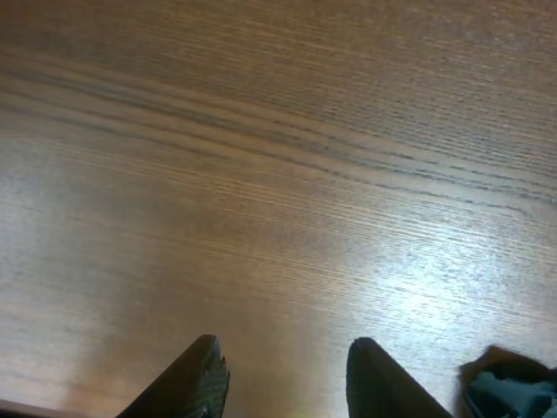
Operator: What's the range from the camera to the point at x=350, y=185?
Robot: roughly 9.7 in
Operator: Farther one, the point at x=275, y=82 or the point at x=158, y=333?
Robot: the point at x=158, y=333
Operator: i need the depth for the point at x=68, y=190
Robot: roughly 10.6 in
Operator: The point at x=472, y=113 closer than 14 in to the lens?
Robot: yes
